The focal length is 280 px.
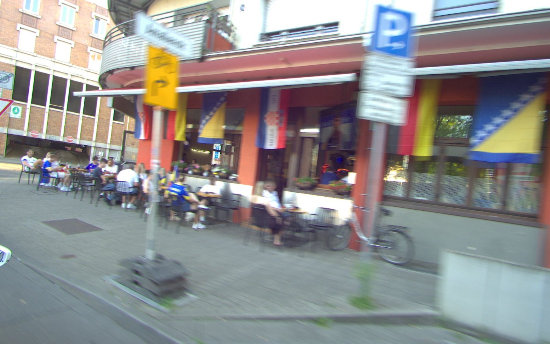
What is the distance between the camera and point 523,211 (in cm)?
526

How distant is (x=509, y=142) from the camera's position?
493cm

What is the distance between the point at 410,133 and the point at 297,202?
3052mm

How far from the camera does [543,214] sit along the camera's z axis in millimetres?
5055

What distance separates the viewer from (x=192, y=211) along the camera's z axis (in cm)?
633

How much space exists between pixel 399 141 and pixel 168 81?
14.7 ft

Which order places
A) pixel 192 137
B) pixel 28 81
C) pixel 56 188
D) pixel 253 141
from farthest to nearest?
pixel 28 81
pixel 192 137
pixel 56 188
pixel 253 141

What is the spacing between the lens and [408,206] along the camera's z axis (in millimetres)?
5881

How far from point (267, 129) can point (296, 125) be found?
30.1 inches

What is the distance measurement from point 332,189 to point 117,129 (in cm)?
3029

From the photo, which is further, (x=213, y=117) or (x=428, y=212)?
(x=213, y=117)

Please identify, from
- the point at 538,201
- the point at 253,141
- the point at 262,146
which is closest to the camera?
the point at 538,201

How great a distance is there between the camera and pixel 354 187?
249 inches

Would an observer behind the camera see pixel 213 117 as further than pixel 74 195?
No

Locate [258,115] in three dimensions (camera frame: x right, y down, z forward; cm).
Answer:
(-50, -170, 782)

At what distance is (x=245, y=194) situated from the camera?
311 inches

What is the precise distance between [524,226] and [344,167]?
30.4 ft

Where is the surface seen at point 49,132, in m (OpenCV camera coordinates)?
(-21.51, -4.32, 26.80)

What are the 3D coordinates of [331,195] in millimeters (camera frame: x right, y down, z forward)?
(1308, 359, 6670)

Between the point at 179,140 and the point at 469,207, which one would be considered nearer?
the point at 469,207

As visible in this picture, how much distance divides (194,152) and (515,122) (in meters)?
13.6

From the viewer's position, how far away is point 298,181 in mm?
7085

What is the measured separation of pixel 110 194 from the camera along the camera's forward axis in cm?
867
